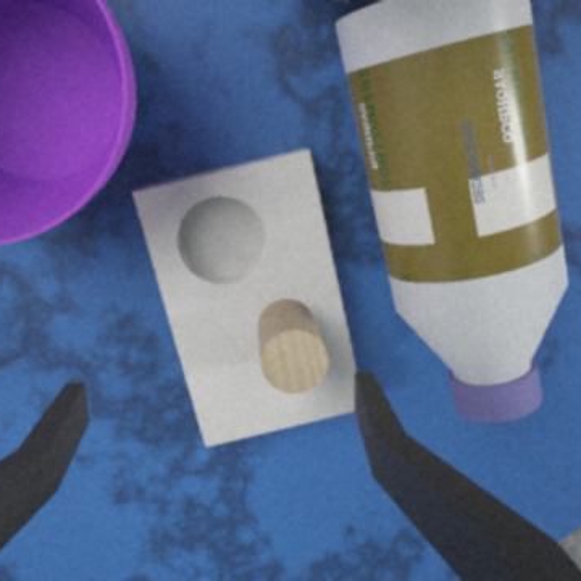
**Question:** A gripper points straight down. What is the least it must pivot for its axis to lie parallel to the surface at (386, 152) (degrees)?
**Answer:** 31

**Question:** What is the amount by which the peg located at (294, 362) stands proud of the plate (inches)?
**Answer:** 1.4

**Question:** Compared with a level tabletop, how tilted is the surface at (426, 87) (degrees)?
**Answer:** 26

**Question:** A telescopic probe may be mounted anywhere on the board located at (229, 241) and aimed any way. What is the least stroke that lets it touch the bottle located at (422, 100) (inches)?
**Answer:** 0.7

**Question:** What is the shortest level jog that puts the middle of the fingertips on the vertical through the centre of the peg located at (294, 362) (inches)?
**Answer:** 0.9

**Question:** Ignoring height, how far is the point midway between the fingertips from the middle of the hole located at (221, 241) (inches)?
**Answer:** 0.8

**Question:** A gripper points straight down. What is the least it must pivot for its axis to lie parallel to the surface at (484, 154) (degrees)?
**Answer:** 90

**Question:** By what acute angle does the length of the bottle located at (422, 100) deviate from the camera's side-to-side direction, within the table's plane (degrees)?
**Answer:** 76

